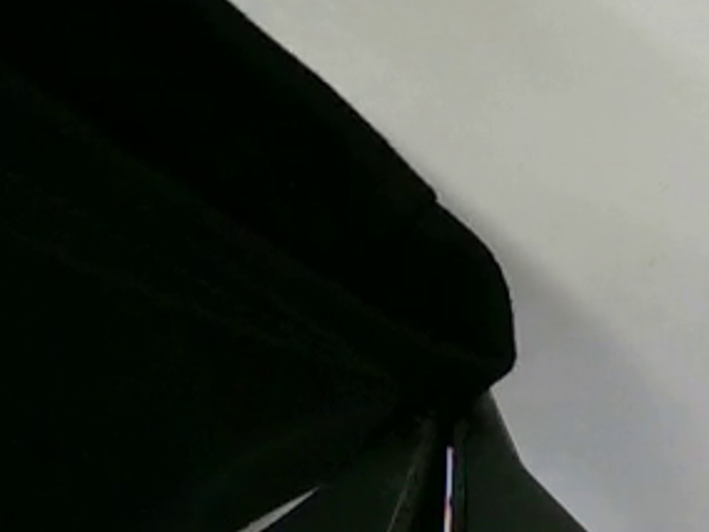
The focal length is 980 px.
pixel (x=178, y=315) depth (from camera): 21 cm.
est. distance pixel (x=525, y=375) to pixel (x=111, y=308): 12 cm.
which nearer pixel (x=111, y=308) or pixel (x=667, y=283): Pixel (x=111, y=308).
est. distance pixel (x=672, y=183) to pixel (x=178, y=315): 15 cm.
sensor-to-pixel (x=605, y=98) distance: 27 cm.
